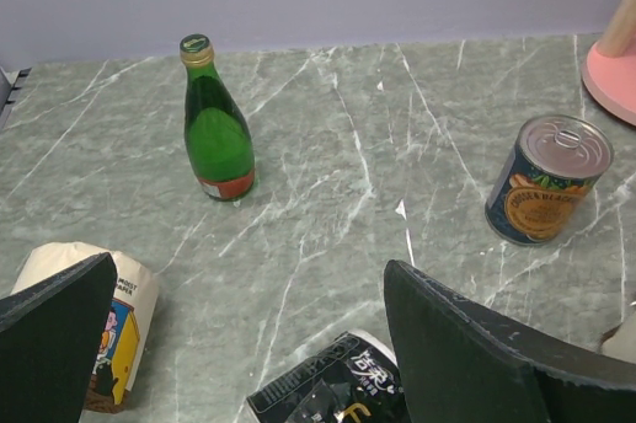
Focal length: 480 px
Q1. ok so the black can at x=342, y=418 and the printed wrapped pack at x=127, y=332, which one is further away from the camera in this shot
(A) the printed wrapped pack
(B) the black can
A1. (A)

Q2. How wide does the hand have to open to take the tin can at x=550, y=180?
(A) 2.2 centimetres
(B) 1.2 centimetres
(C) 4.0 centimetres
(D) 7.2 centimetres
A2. (D)

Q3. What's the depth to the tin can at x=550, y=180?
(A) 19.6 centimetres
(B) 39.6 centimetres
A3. (B)

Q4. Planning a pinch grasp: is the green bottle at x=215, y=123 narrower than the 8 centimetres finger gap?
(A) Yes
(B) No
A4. (A)

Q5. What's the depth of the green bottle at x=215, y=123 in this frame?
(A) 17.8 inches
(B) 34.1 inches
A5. (A)

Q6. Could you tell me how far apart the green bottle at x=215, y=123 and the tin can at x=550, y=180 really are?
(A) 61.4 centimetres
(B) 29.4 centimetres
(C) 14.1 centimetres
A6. (B)

